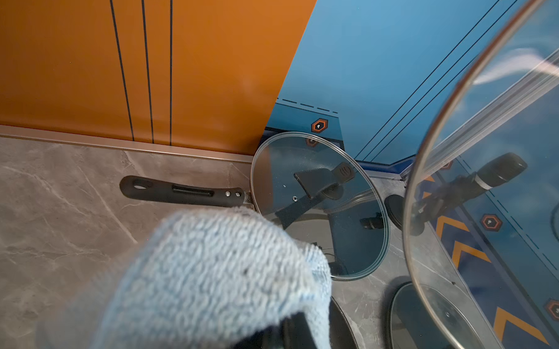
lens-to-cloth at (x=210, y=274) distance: 2.5 inches
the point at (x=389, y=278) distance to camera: 18.8 inches
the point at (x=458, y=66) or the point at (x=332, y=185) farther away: The point at (x=458, y=66)
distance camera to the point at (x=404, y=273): 19.7 inches
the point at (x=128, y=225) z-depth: 13.3 inches
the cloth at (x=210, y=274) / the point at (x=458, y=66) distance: 24.8 inches
